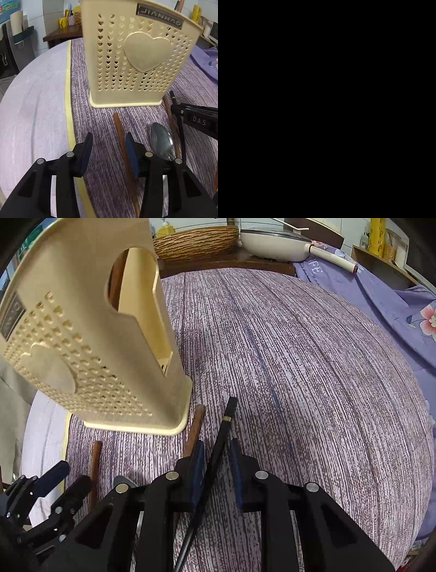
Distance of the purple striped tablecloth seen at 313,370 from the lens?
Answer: roughly 6.4 inches
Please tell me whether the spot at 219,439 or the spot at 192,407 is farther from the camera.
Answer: the spot at 192,407
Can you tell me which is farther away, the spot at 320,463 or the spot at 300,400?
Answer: the spot at 300,400
